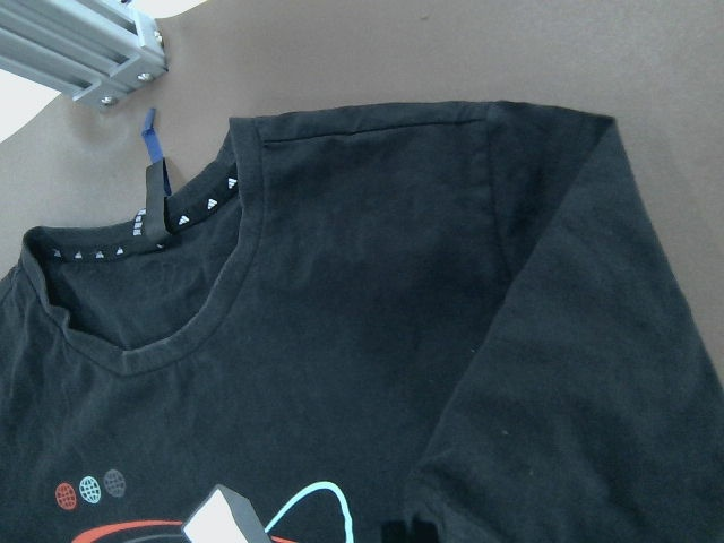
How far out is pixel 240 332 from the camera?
0.967 ft

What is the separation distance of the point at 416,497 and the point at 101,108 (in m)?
0.308

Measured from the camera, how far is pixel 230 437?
0.296 metres

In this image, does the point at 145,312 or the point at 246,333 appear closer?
the point at 246,333

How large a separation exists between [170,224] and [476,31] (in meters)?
0.201

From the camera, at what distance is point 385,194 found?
0.869ft

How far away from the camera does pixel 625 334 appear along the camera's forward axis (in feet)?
0.676

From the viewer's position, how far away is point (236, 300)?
0.295m

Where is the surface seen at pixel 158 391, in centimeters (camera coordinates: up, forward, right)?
(-7.4, 31.6, -12.4)

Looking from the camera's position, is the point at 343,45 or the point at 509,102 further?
the point at 343,45

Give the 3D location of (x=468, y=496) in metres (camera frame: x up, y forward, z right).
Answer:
(-0.085, 0.197, 0.040)

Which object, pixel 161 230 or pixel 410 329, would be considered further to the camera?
pixel 161 230

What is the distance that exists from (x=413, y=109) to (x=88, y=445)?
0.290 metres

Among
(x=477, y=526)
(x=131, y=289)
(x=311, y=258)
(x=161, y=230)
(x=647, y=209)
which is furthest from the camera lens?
(x=131, y=289)

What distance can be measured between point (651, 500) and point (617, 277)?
8.6 centimetres

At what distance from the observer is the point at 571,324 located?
210mm

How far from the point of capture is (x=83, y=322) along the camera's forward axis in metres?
0.347

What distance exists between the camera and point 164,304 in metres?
0.319

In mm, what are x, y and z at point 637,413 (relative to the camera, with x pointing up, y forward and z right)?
(-55, 200, 105)

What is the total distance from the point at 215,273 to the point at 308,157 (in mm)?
88

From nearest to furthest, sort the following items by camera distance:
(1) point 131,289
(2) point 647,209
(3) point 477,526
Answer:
(3) point 477,526 < (2) point 647,209 < (1) point 131,289

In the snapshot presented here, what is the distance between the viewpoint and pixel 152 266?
0.325m

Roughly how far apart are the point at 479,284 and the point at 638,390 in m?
0.077
